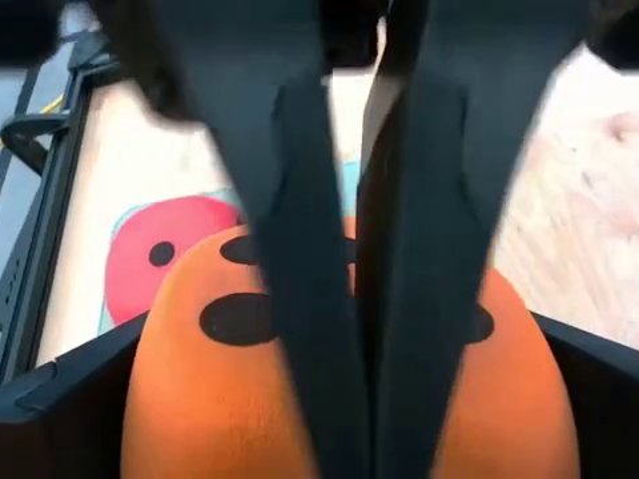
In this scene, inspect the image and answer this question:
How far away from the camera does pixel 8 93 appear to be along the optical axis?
2085mm

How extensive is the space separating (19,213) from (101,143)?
1.563m

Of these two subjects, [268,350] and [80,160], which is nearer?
[268,350]

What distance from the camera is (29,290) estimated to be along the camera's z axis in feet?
1.094

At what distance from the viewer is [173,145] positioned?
406 millimetres

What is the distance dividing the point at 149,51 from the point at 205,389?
5.2cm

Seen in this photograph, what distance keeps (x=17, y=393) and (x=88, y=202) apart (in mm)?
376

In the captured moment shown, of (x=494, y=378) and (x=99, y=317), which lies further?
(x=99, y=317)

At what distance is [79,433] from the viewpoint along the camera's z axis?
0.065 metres

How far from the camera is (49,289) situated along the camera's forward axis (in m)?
0.346

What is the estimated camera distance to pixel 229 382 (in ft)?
0.199

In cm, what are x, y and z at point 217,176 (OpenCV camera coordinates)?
(-9.0, -5.6, 37.7)

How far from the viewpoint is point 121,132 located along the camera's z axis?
1.411 ft

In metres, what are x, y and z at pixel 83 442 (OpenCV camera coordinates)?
(-0.037, 0.032, 0.065)

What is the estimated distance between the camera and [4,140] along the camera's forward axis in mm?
417

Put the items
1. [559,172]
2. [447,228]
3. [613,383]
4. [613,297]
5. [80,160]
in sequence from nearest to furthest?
[447,228] < [613,383] < [613,297] < [559,172] < [80,160]

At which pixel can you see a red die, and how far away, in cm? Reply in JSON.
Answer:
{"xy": [164, 246], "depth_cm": 24.4}

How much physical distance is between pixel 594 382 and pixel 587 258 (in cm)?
24.2
